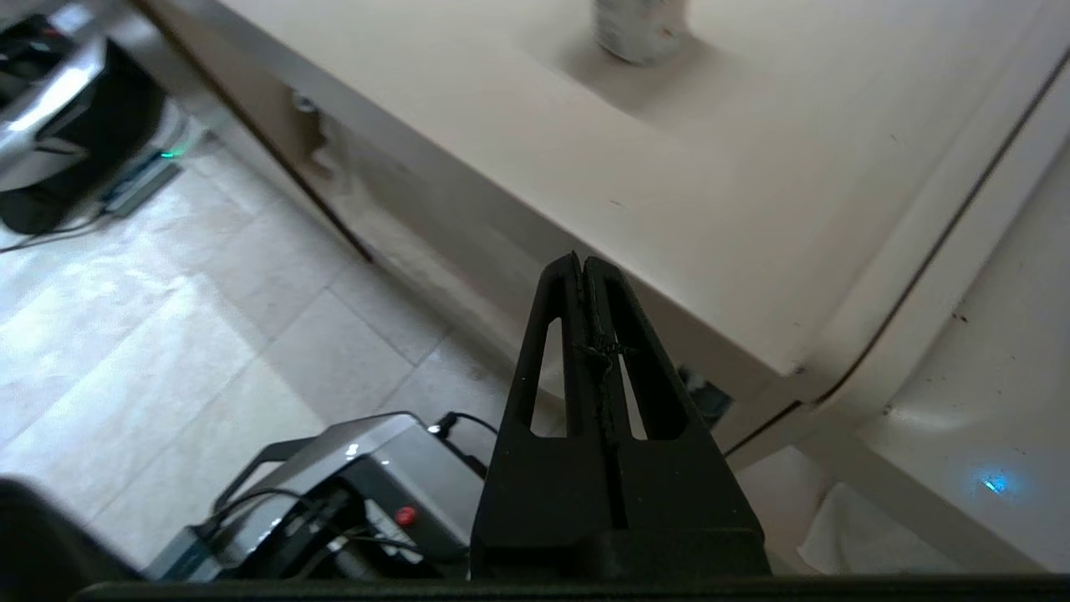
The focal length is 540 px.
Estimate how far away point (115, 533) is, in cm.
122.8
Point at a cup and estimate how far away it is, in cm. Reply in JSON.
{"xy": [640, 33], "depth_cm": 26.7}
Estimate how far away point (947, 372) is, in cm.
20.9
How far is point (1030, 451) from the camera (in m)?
0.19
